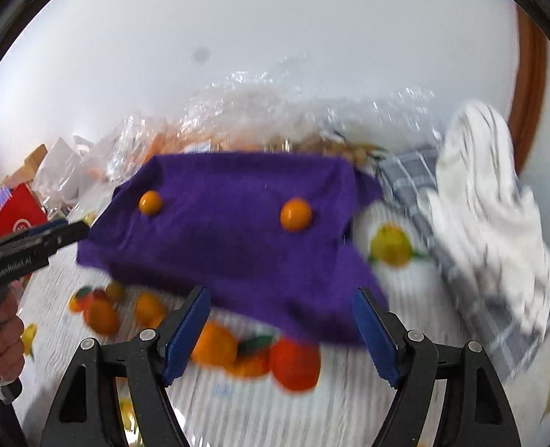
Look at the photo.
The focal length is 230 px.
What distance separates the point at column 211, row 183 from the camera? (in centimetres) Maybe 32.6 cm.
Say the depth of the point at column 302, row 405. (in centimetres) It's about 13.1 cm away.
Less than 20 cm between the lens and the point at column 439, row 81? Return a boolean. False
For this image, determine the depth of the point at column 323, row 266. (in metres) The point at column 323, row 266 sits about 0.209 m away.
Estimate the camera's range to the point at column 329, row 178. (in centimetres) The point at column 329, row 178 sits about 28.3 cm away.
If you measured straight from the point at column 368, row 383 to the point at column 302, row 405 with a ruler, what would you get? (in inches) It comes to 2.2 in.
